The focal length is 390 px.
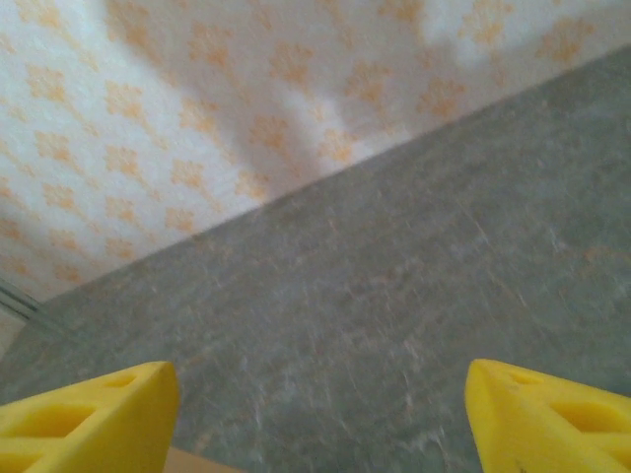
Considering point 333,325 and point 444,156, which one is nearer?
point 333,325

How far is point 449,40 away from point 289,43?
182 millimetres

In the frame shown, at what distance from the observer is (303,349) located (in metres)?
0.364

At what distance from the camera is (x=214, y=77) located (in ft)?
1.542

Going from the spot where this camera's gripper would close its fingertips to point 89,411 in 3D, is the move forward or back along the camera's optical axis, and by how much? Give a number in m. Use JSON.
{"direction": "back", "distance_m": 0.024}

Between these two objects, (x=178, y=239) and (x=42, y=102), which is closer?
(x=42, y=102)

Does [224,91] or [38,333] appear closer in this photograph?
[224,91]

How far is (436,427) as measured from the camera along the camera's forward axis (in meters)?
0.260

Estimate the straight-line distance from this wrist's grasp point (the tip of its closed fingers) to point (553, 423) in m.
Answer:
0.049

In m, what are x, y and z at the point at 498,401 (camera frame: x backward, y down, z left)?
(-0.078, 0.034, -0.036)

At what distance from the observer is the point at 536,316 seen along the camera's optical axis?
276 mm

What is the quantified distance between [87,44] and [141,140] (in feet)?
0.416

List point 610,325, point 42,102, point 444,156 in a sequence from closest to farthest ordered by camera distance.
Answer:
point 610,325 < point 444,156 < point 42,102

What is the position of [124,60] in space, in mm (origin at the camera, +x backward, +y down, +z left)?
(-460, -208, 235)

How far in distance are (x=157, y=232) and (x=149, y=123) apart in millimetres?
198

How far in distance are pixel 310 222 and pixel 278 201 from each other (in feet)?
0.320

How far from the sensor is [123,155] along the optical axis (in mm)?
547

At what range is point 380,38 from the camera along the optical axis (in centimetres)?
43.6

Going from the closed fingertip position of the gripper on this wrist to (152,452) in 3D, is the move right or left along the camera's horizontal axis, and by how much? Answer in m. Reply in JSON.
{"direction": "left", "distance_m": 0.036}

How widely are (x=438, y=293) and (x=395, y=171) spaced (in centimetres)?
19.8

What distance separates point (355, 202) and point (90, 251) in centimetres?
50.1

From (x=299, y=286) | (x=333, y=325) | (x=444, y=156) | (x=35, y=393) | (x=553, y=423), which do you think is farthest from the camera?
(x=35, y=393)

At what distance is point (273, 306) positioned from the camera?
1.392 ft

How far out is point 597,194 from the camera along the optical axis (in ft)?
1.045

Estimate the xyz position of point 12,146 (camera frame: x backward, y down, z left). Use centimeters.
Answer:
(-54.3, -12.4, 43.7)

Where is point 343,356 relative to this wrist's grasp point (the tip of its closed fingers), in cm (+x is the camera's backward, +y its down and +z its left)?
(-24.3, 7.2, -2.1)

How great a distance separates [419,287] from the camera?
13.63 inches
